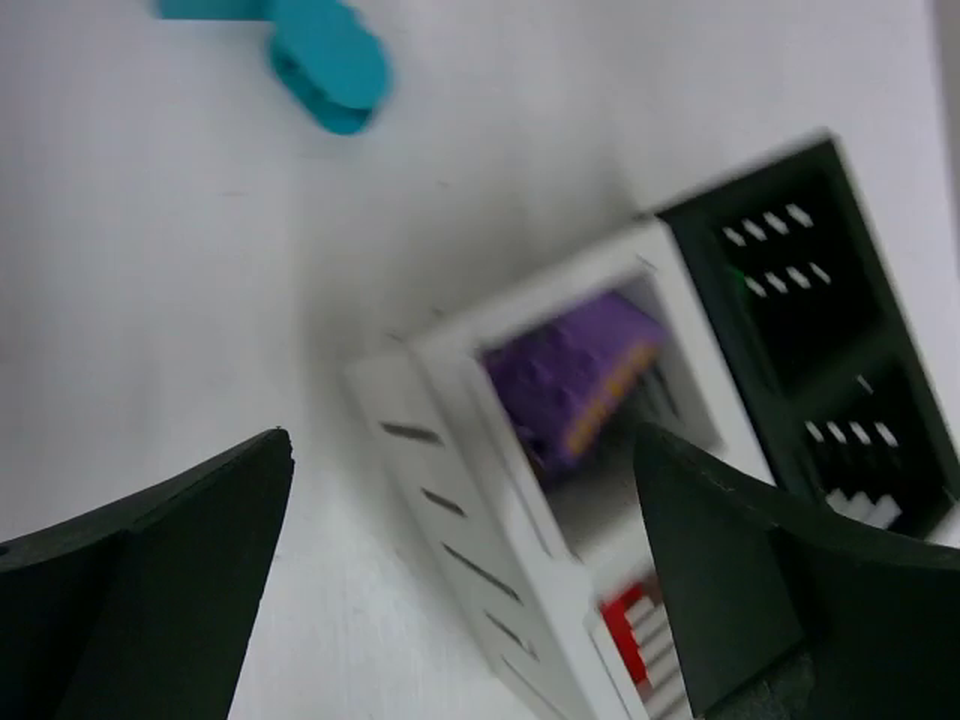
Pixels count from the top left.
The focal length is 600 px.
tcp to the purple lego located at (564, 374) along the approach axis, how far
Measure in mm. 52 millimetres from the fingertips.
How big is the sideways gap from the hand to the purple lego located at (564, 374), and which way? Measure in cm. Should be 3.5 centimetres right.
